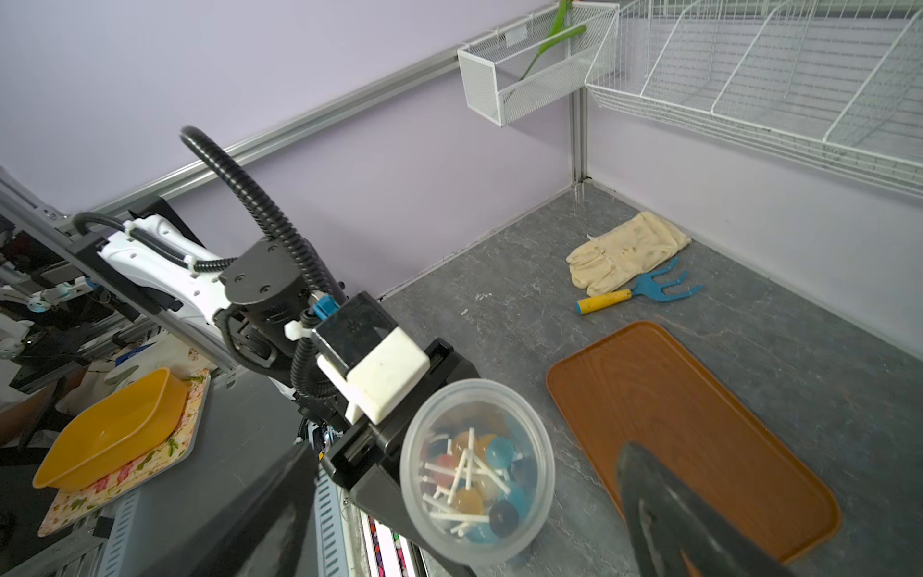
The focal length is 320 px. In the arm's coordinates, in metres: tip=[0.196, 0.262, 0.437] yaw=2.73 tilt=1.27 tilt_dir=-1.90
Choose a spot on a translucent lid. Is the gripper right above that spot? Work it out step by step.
Translucent lid: at (495, 509)
Where the gripper would land: (494, 506)
Gap right in the image ≈ 0.000 m
Gap up in the image ≈ -0.001 m
Image right, in the arm's axes = (cos(yaw), sin(yaw)) = (cos(2.73), sin(2.73)) = (-0.916, 0.400)
Image up, in the arm's axes = (-sin(yaw), cos(yaw)) = (-0.400, -0.916)
Move = gap right * image right + gap up * image up = 0.000 * (-0.916, 0.400) + (-0.001) * (-0.400, -0.916) = (0.000, 0.001) m
Target = tip + move = (0.196, 0.262) + (0.000, 0.001) = (0.196, 0.263) m
Distance to move = sqrt(0.000^2 + 0.001^2) = 0.001 m
Lined up (within 0.02 m)? 0.001 < 0.02, so yes
